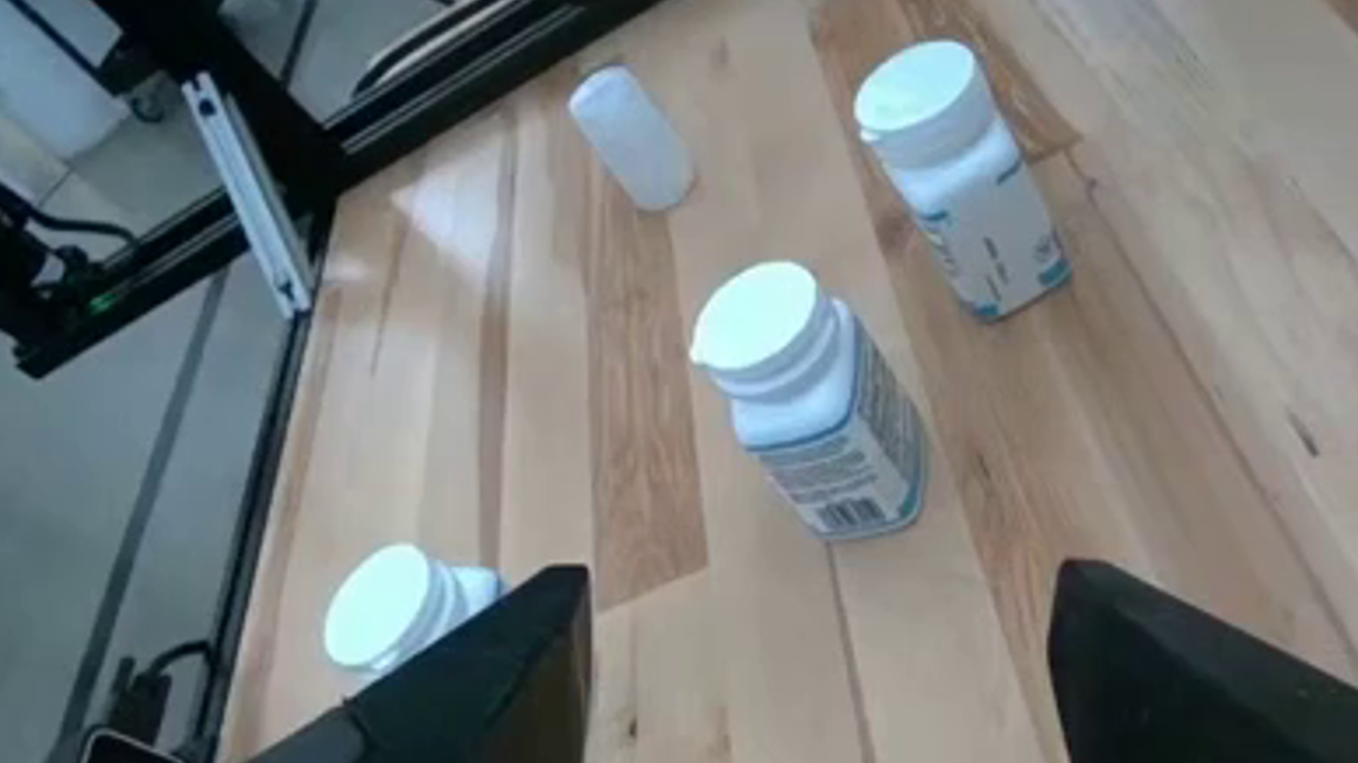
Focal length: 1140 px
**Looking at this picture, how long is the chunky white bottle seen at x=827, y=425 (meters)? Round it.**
0.09

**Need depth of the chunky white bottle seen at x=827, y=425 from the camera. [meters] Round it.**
0.32

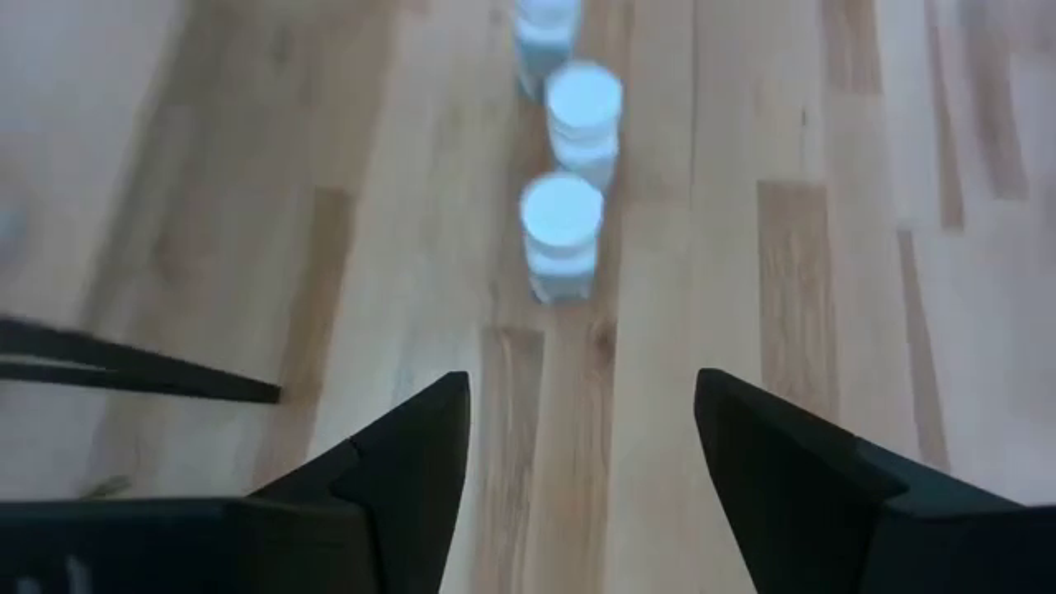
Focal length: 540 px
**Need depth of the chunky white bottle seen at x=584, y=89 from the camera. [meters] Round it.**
0.28

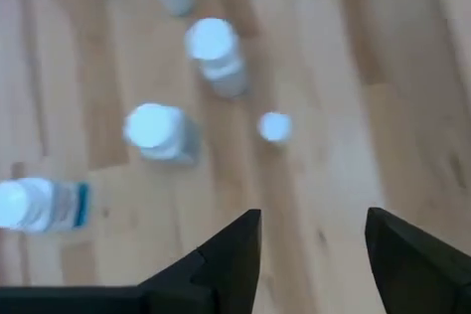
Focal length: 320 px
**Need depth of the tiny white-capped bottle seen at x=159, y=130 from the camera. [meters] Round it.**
0.27

